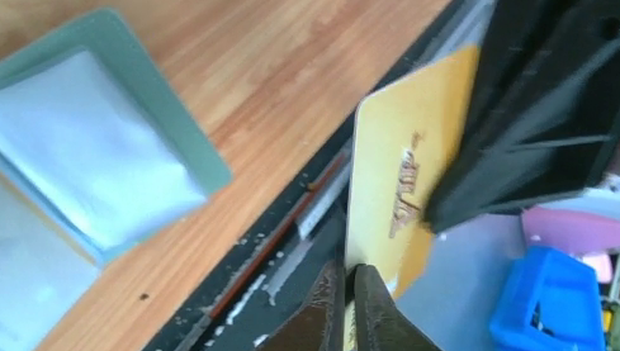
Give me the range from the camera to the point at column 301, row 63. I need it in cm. approx. 40.2 cm
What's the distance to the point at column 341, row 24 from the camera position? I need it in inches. approx. 17.3 in
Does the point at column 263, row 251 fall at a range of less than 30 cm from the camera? nope
